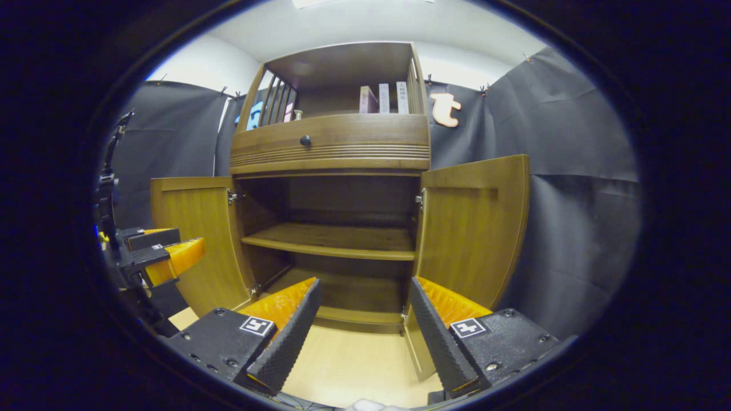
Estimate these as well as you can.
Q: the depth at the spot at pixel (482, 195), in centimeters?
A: 17.4 centimeters.
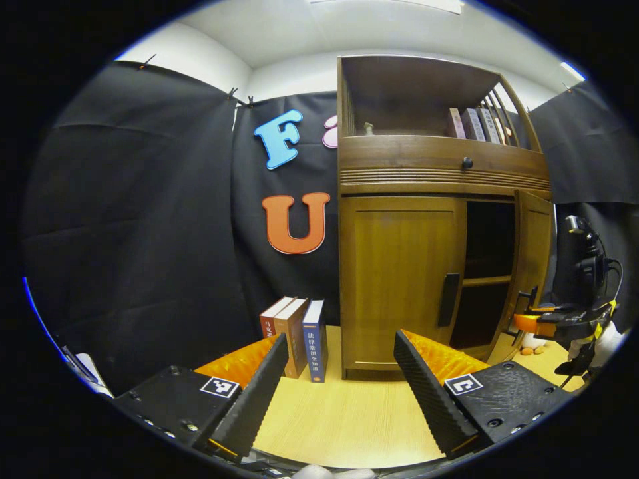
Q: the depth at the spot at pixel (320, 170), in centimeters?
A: 88.1 centimeters.
